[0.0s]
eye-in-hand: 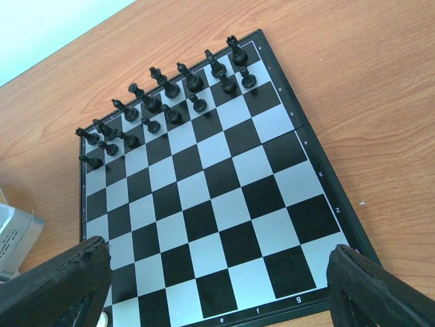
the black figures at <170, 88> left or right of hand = Left.
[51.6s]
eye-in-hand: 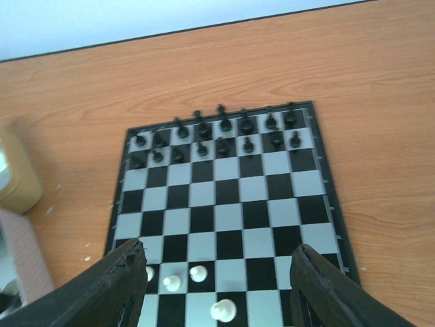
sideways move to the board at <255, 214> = 4.0 cm right.
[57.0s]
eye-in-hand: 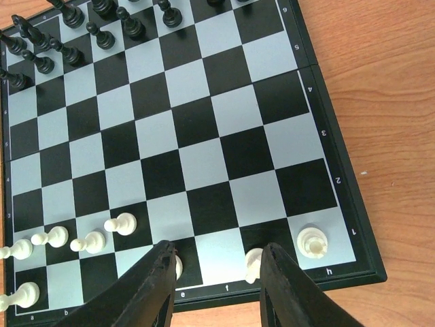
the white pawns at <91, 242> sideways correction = 9.3 cm left.
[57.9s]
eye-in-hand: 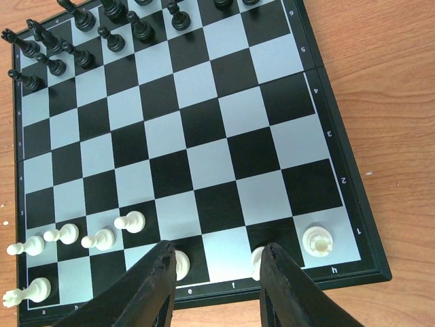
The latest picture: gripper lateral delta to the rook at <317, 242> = 5.1 cm right.
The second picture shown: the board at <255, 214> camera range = 30.5 cm.
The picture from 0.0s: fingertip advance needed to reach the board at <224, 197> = 13.4 cm.
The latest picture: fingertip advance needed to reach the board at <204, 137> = 11.4 cm.
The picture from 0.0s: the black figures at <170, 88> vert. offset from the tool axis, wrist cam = 0.5 cm up.
